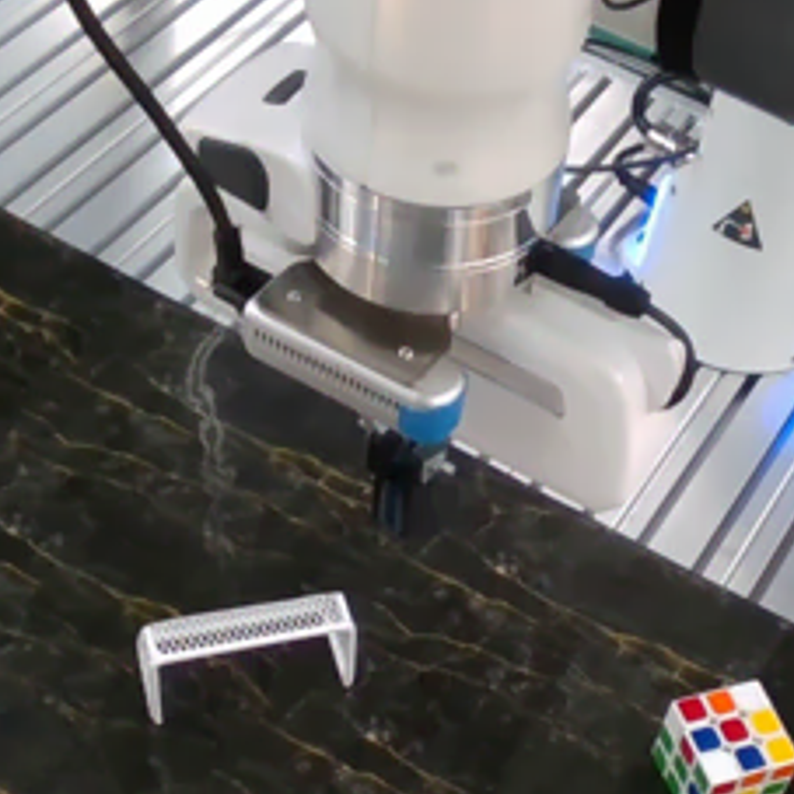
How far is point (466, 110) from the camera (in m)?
0.461
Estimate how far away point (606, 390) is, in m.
0.532
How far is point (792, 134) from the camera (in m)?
0.980
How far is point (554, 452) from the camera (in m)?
0.567
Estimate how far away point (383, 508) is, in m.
0.668
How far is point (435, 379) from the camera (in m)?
0.576
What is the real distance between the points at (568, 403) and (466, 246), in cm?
7.1
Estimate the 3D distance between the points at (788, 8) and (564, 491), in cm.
18.7
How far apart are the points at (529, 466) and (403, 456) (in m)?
0.074
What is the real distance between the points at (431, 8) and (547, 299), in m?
0.127
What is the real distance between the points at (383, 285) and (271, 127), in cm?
6.4
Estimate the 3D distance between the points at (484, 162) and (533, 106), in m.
0.022
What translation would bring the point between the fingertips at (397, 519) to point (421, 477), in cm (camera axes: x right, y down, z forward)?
1.3, -1.5, -4.5
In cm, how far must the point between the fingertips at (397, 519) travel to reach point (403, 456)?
5.6
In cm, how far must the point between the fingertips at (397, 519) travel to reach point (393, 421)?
5.8
